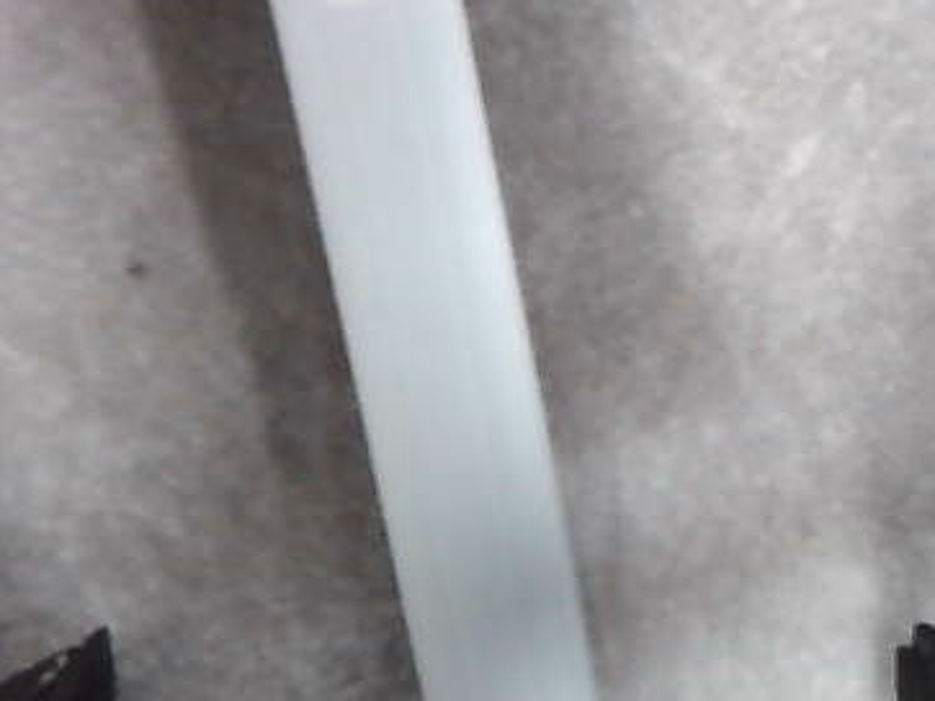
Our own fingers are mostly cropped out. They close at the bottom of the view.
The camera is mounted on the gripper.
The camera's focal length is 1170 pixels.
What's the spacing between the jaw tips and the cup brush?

About 3.0 centimeters

